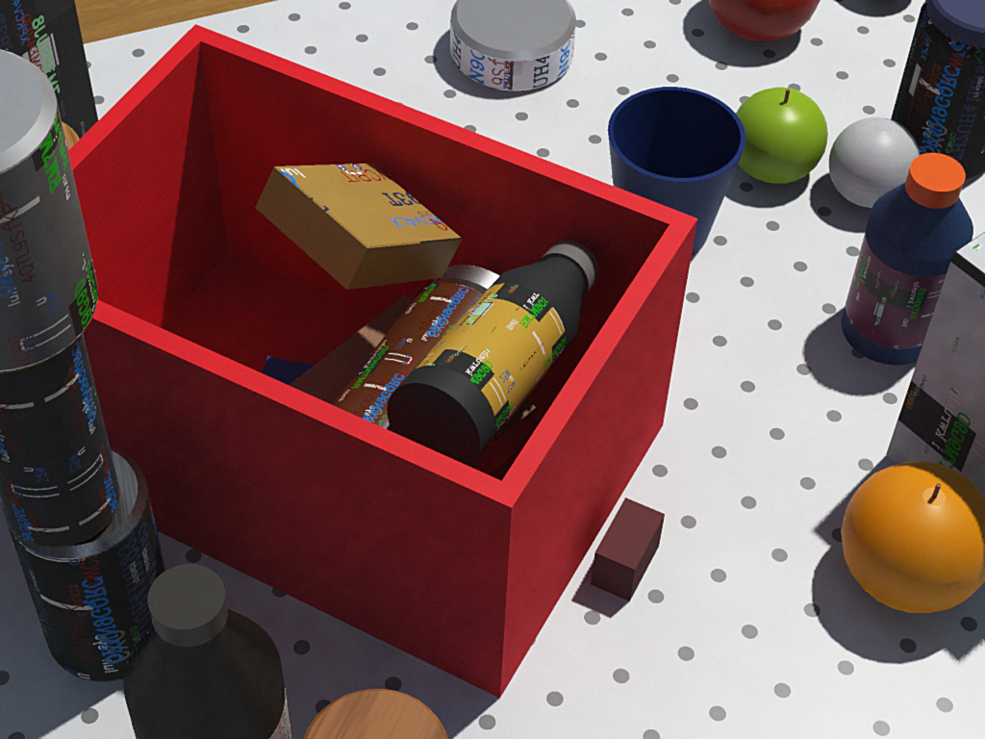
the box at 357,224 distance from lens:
86.3 cm
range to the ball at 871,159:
107.9 cm
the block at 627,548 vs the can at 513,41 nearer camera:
the block
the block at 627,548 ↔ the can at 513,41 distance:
40.1 cm
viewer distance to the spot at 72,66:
105.1 cm
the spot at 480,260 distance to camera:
96.3 cm
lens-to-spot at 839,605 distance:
93.2 cm
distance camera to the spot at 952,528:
88.0 cm
